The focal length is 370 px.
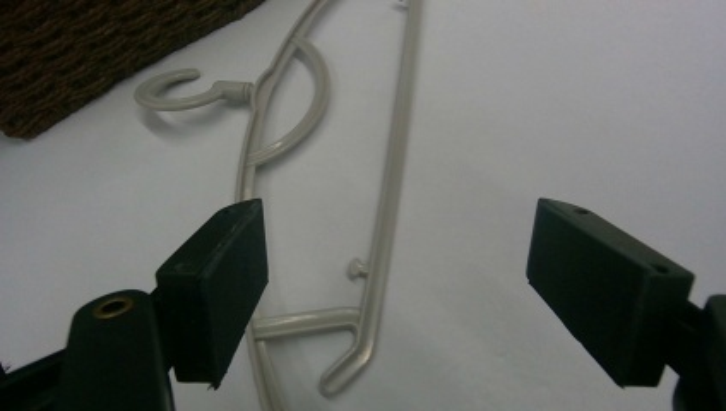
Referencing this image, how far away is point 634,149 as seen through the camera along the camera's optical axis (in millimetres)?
222

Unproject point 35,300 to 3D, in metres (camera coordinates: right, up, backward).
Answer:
(-0.183, -0.053, -0.206)

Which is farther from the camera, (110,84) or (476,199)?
(110,84)

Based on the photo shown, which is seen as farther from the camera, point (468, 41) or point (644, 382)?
point (468, 41)

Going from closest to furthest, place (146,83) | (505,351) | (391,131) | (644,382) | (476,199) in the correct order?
(644,382) → (505,351) → (476,199) → (391,131) → (146,83)

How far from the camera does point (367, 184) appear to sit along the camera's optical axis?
0.738ft

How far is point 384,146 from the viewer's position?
23.7 centimetres

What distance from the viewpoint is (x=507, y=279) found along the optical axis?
0.19 metres

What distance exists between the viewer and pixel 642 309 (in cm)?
6.7

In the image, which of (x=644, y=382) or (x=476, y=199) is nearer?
(x=644, y=382)

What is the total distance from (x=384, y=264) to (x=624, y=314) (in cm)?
13.5

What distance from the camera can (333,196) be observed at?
223mm

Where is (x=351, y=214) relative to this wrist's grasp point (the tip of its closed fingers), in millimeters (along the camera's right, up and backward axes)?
(-15, 1, -103)

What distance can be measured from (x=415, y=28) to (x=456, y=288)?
204 millimetres

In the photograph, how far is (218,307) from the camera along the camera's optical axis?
71 mm

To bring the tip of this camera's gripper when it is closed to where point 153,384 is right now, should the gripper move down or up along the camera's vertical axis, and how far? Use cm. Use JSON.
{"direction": "down", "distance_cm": 1.7}

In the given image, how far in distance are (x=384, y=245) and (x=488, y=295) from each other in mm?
59

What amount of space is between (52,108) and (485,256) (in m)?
0.31

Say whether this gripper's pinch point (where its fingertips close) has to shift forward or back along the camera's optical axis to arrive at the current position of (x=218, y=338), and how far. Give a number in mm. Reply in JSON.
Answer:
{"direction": "back", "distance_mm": 41}

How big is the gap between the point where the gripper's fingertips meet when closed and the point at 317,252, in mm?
102

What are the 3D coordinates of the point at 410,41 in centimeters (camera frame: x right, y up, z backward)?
(3.6, 12.3, -27.9)

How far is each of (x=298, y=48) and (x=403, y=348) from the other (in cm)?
22.9

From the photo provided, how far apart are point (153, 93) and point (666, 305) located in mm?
303

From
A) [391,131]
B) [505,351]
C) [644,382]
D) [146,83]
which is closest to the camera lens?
[644,382]

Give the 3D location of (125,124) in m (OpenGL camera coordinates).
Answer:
(-0.169, 0.058, -0.264)

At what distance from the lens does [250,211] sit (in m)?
0.09

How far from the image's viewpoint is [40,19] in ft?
0.75
